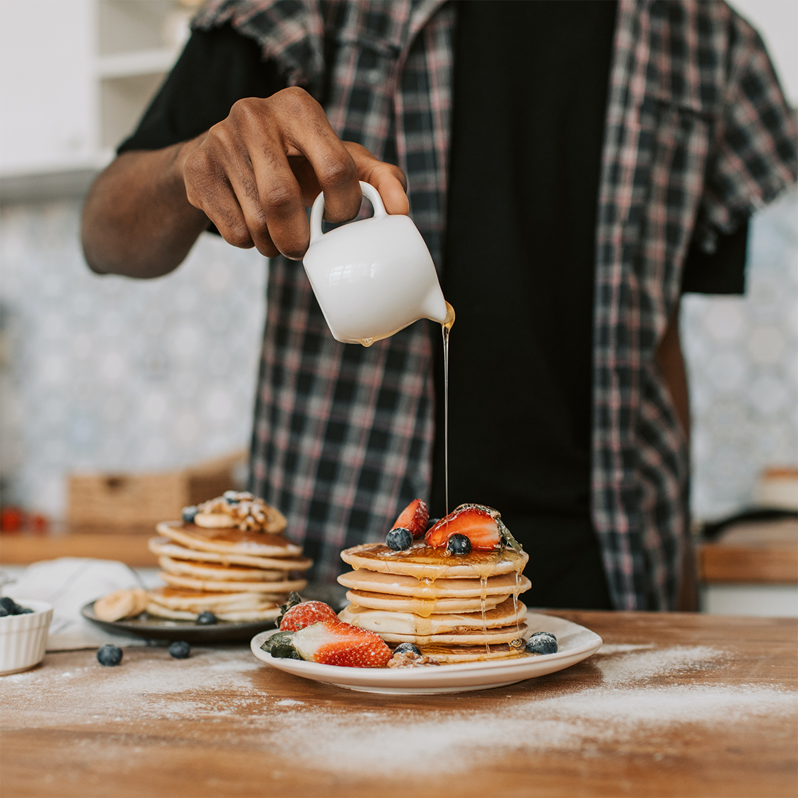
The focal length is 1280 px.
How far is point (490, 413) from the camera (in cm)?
116.2
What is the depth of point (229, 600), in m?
0.925
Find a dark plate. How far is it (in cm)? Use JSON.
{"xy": [179, 628], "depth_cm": 86.8}
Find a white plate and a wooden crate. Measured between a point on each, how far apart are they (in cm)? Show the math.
White plate: pixel (448, 674), depth ≈ 73.1 cm
Wooden crate: pixel (147, 493), depth ≈ 178.8 cm
Gap in the image plane ≈ 38.1 cm
Depth gap = 178.8 - 73.1 = 105.7 cm
Straight-line distance = sqrt(gap in the image plane^2 + depth gap^2) = sqrt(38.1^2 + 105.7^2) = 112.4 cm
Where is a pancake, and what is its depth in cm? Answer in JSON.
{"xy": [431, 586], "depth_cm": 80.0}
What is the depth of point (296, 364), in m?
1.161
